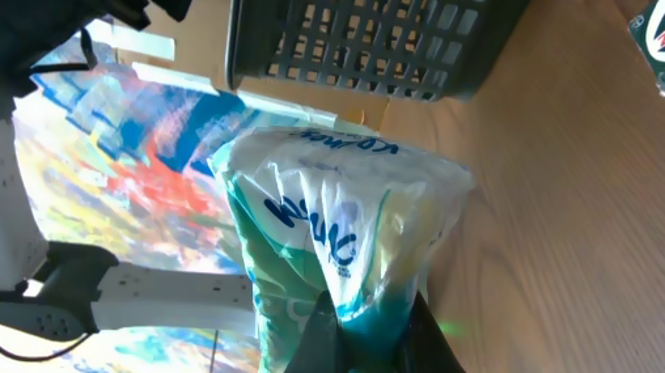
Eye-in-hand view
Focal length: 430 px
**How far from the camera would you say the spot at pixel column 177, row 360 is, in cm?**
172.8 cm

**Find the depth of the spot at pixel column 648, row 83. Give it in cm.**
23.9 cm

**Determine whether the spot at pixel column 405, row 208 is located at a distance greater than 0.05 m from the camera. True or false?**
true

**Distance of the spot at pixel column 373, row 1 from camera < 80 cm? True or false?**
true

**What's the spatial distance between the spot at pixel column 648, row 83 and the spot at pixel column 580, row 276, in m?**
0.126 m

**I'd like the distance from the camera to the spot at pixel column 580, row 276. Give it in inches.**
10.3 in

